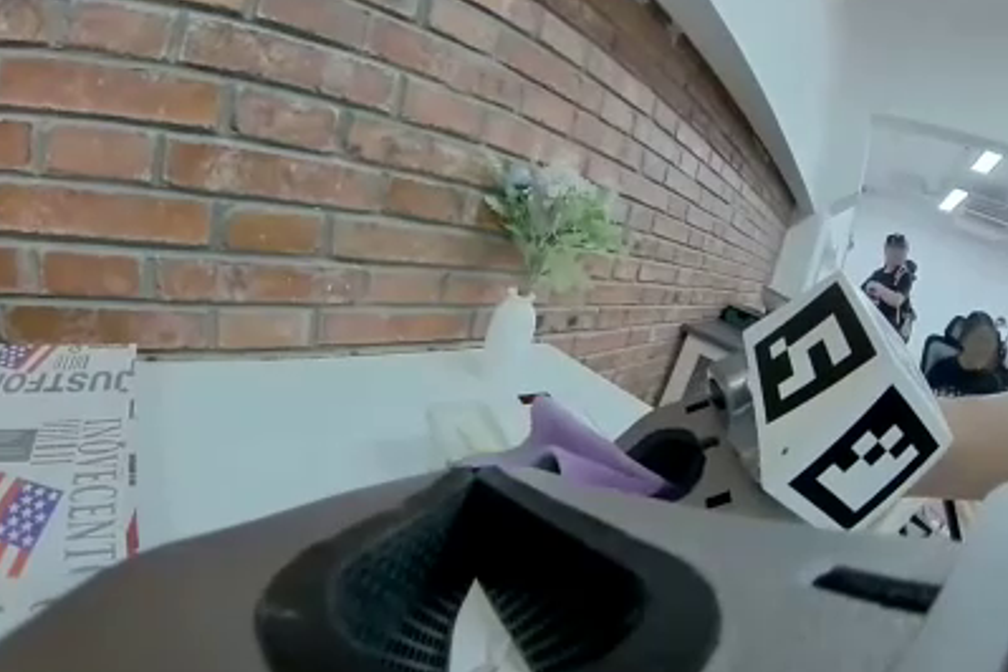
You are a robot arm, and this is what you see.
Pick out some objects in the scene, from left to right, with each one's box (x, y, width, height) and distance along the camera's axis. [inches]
- purple cloth: [467, 397, 202, 101], 8.7 in
- green plant: [485, 164, 139, 129], 19.2 in
- white vase: [485, 288, 51, 86], 19.6 in

